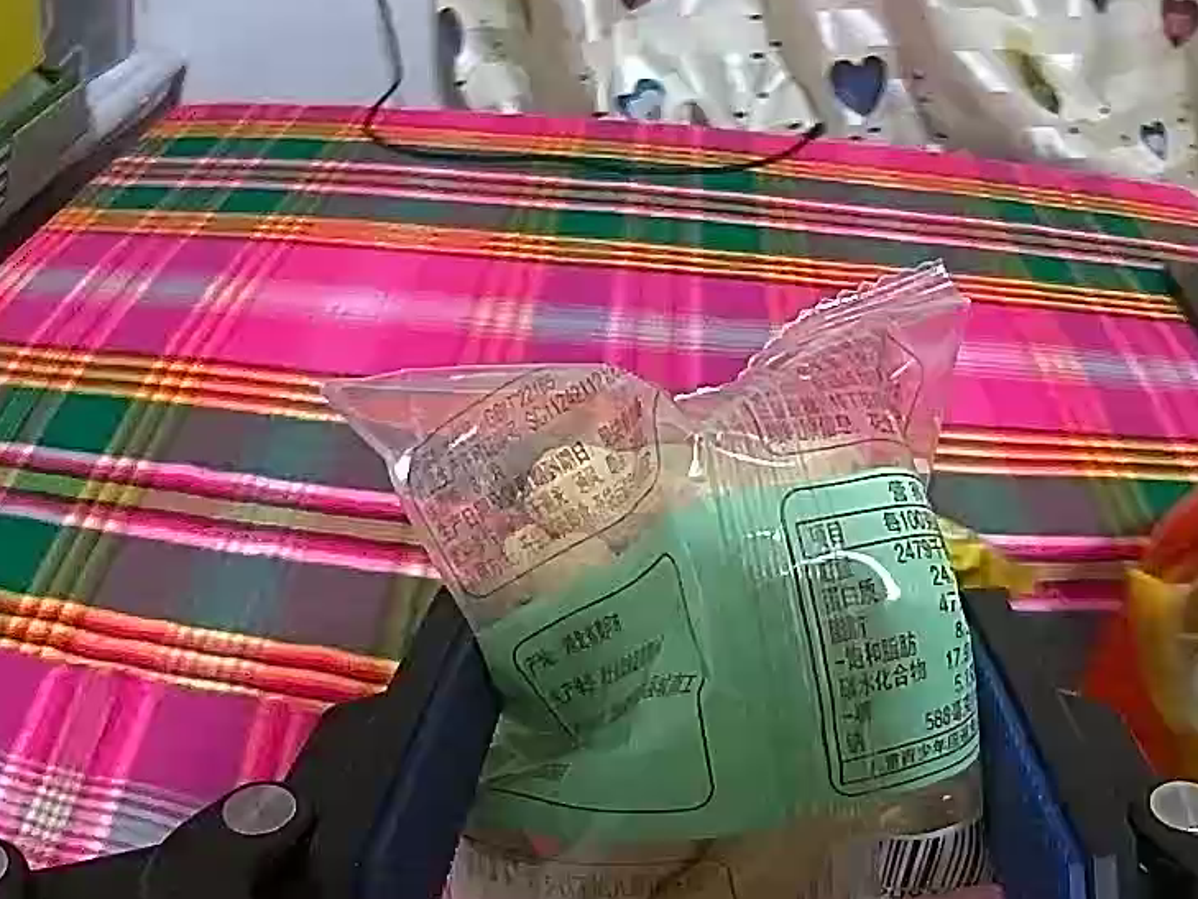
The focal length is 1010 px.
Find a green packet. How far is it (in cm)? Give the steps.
Position in the image: (766, 656)
Opposite edges: (500, 694), (966, 627)
Size in the image = √((966 − 500)² + (694 − 627)²) = 471 px
Real size ≈ 4.8 cm
Depth = focal length × real size / size in the image = 1010 × 4.8 / 471 = 10.3 cm
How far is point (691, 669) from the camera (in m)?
0.10
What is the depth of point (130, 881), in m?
0.07
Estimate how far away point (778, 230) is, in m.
0.56
